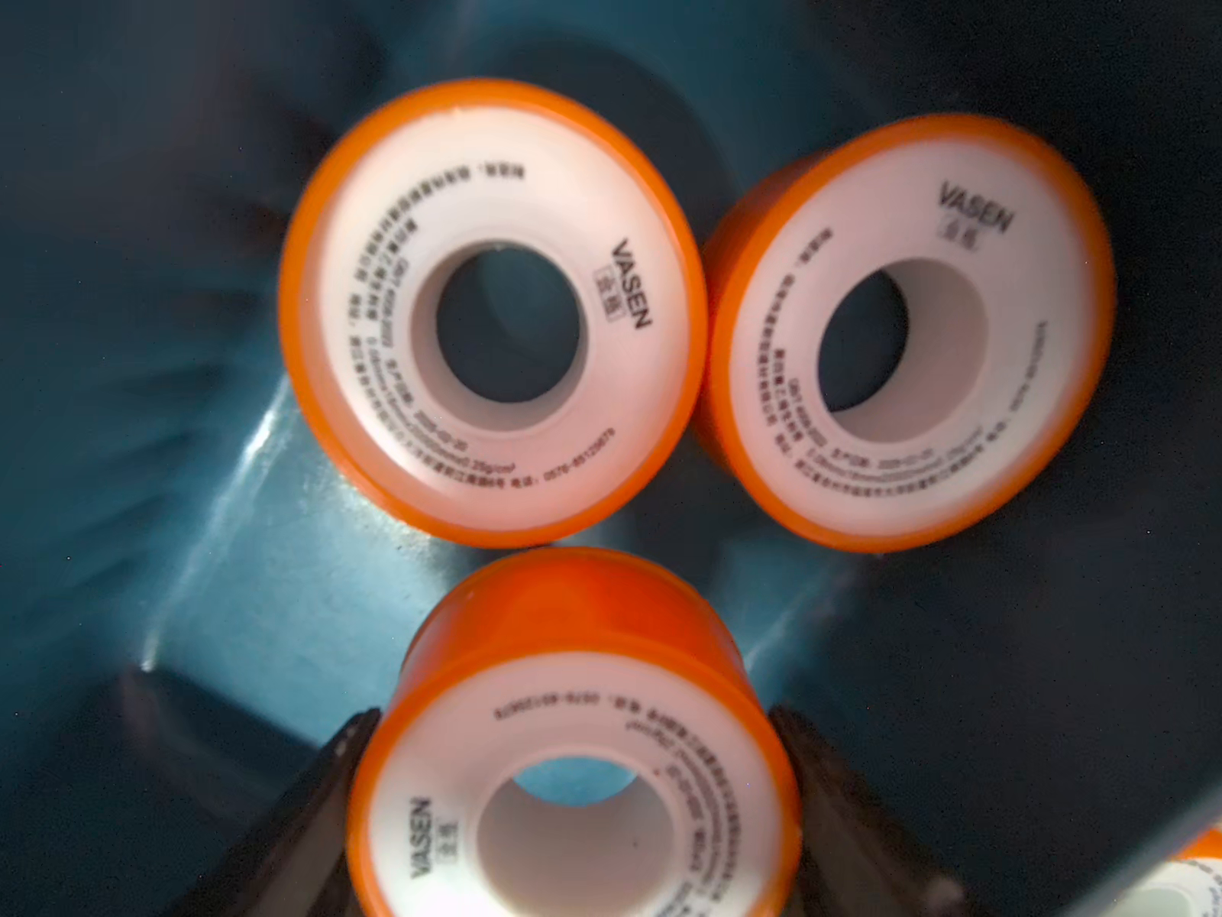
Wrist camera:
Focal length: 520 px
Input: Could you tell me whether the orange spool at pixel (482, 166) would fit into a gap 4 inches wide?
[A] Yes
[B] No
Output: [A]
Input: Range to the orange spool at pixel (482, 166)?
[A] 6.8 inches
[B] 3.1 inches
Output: [B]
